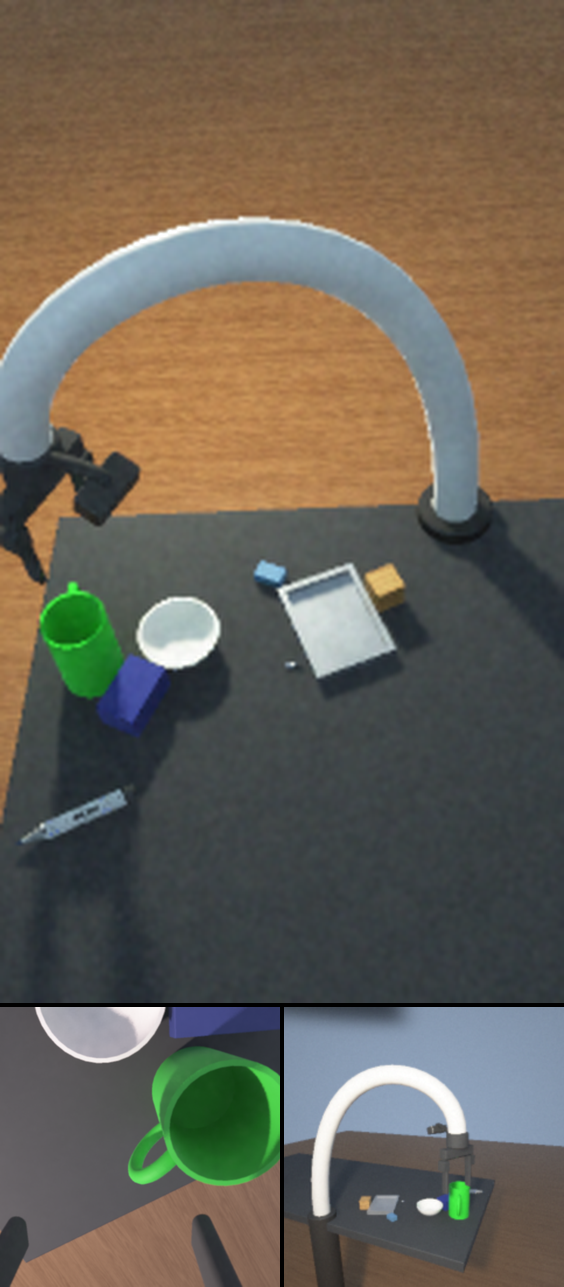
How far off is the mug seen at (216, 1118) from whoever took this picture?
Answer:
~28.7 centimeters
How far off is the point at (278, 1073) from whoever took this picture?
Answer:
~28.0 centimeters
How far off is the point at (275, 1154) from whoever took this picture?
Answer:
~19.0 centimeters
How far off is the point at (83, 1203) from whoever took this picture?
Answer:
~31.5 centimeters
How far off is the point at (178, 1081) from whoever took this picture?
Answer:
~18.4 centimeters
How far off is the point at (138, 1198) from whoever took this picture?
Answer:
~31.4 centimeters
i need the depth for the point at (191, 1145)
Answer:
~24.2 centimeters
What is the distance between the camera and the point at (102, 1237)?
Answer:
~112.2 centimeters
